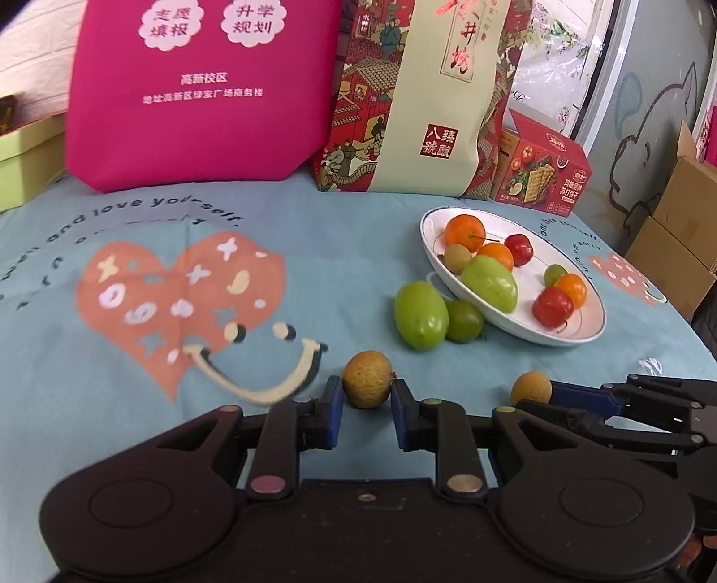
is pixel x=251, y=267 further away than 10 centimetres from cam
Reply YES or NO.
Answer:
YES.
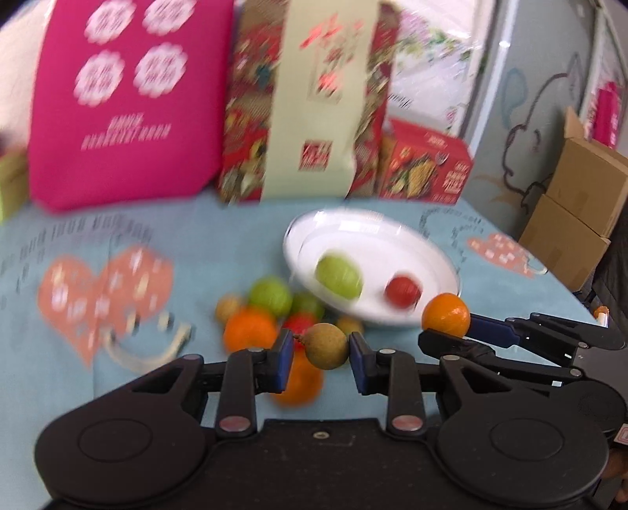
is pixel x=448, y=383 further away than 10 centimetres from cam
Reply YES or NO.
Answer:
NO.
